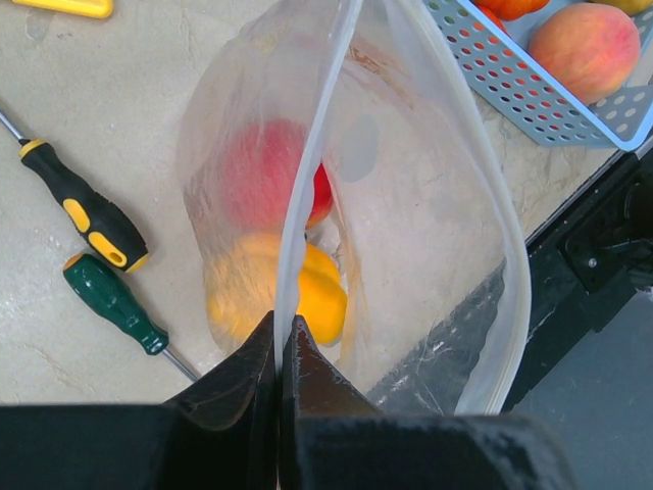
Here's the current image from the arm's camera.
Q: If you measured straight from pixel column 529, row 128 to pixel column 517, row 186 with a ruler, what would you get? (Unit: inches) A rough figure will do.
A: ~2 in
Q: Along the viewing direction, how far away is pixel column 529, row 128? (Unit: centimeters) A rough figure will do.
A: ~40 cm
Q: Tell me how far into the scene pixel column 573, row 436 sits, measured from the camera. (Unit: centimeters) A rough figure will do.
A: ~47 cm
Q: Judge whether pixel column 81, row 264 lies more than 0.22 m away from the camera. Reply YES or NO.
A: YES
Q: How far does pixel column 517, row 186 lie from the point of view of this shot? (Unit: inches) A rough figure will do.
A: ~16 in
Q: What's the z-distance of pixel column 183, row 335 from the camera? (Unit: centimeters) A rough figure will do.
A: ~33 cm
